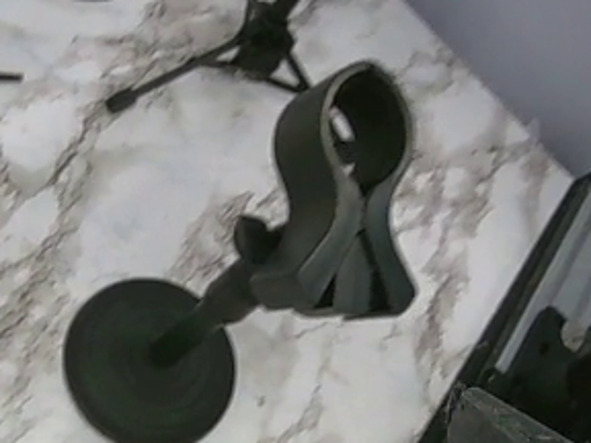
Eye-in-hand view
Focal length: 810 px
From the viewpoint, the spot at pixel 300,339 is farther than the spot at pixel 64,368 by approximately 97 mm.
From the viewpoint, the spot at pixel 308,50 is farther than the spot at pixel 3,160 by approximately 187 mm.
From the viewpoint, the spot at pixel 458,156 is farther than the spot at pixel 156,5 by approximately 99 mm.
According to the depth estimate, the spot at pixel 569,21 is 763 mm from the camera.
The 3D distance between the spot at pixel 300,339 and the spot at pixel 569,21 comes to 412 mm.
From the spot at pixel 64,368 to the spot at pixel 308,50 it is 353 mm.
